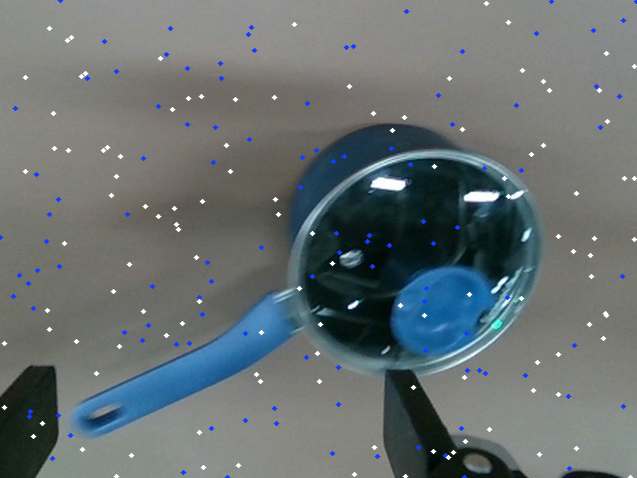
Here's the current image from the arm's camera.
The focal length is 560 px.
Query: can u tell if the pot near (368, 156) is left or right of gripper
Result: right
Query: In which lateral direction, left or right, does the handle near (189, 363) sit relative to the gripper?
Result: left
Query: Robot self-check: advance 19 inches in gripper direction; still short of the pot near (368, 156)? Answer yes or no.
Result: no
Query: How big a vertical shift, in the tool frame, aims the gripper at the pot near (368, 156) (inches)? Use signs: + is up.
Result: 2.1
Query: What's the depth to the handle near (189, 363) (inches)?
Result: 14.8
